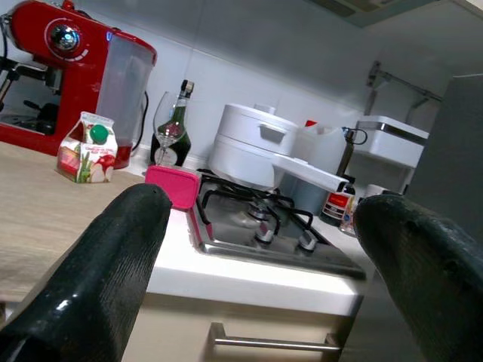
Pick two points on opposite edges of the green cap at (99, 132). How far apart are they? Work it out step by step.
True span ≈ 3.4 cm
Edge pixels: (99, 124), (99, 144)
Span in pixels = 144 - 124 = 20 px
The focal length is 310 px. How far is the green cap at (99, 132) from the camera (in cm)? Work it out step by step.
Distance = focal length × true span / span in pixels = 310 × 3.4 / 20 = 52.7 cm
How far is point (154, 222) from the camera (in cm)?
8.4
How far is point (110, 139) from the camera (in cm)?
54.9
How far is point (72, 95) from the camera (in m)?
0.59
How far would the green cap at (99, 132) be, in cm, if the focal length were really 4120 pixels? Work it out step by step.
Distance = focal length × true span / span in pixels = 4120 × 3.4 / 20 = 700.4 cm
